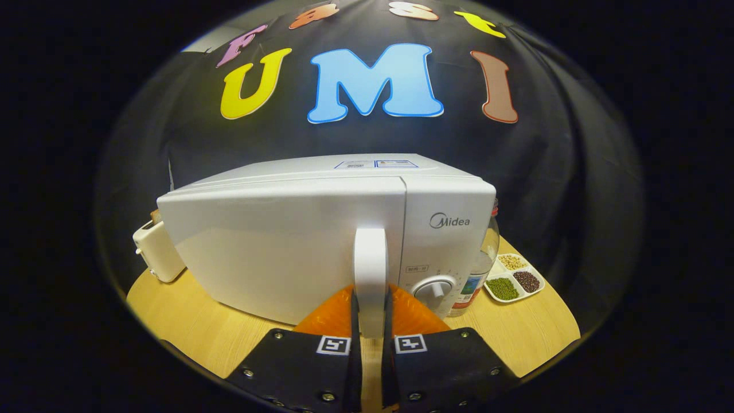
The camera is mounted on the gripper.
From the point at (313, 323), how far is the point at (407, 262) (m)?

0.081m

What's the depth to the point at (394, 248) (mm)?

126mm

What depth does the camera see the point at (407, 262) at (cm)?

13.2cm

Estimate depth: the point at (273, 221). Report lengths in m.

0.118m

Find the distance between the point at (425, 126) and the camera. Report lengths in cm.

39.8cm

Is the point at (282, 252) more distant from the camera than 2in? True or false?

true

